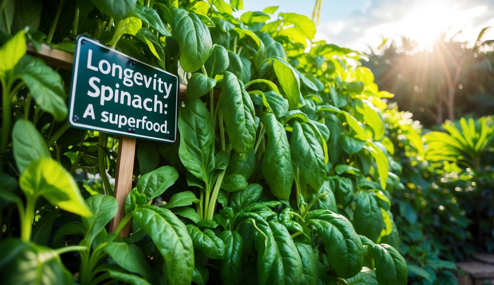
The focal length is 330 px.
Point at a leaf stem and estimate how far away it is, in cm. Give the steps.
Pixel: (70, 249)
Opposite edges: (55, 251), (87, 247)
Apparent span = sqrt((87 - 55)^2 + (251 - 247)^2) = 32 px
Actual span: about 4.3 cm
Depth = focal length * actual span / apparent span = 330 * 4.3 / 32 = 44.3 cm
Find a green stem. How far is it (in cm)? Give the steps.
Pixel: (103, 163)
Opposite edges: (100, 132), (106, 194)
Apparent span = sqrt((106 - 100)^2 + (194 - 132)^2) = 62 px
Actual span: about 12.7 cm
Depth = focal length * actual span / apparent span = 330 * 12.7 / 62 = 67.6 cm
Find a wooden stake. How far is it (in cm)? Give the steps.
Pixel: (123, 180)
Opposite edges: (120, 235), (127, 136)
Apparent span = sqrt((127 - 120)^2 + (235 - 136)^2) = 99 px
Actual span: about 17.9 cm
Depth = focal length * actual span / apparent span = 330 * 17.9 / 99 = 59.7 cm
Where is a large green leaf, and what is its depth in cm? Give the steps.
Pixel: (238, 115)
Opposite edges: (229, 72), (246, 158)
Apparent span = sqrt((246 - 229)^2 + (158 - 72)^2) = 88 px
Actual span: about 16.6 cm
Depth = focal length * actual span / apparent span = 330 * 16.6 / 88 = 62.3 cm
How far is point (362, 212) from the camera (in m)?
0.828
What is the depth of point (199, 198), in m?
0.752
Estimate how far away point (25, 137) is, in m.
0.428
